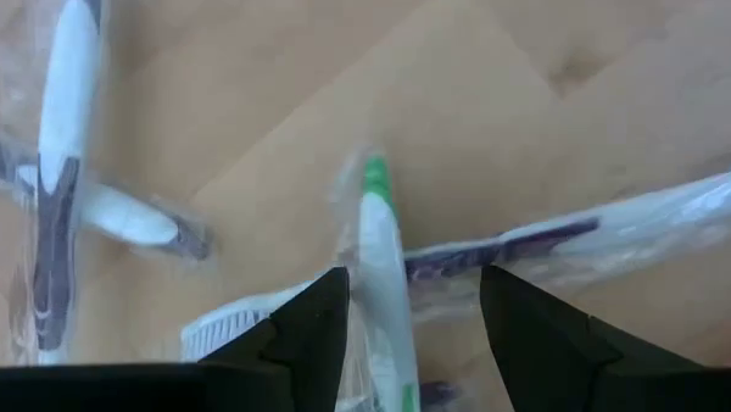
Input: Say the depth of the toothbrushes located at (x=379, y=280).
Output: I'd say 4.1 inches.
Input: I want to know how far pixel (x=473, y=334) is from the camera.
Output: Roughly 4.5 inches from the viewpoint.
Input: Estimate depth: pixel (x=323, y=92).
Output: Its depth is about 4.7 inches.
Input: What's the distance from my viewpoint to pixel (x=576, y=117)?
Output: Approximately 4.1 inches.
Input: depth from camera for pixel (x=254, y=44)
Output: 4.8 inches.
Input: Please report the distance between the lens and pixel (x=122, y=171).
Output: About 5.4 inches.
